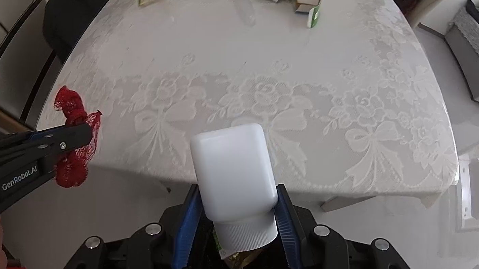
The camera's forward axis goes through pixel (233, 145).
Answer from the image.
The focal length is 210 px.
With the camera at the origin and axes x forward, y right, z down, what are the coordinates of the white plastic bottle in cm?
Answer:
(10.3, -0.4, 1.5)
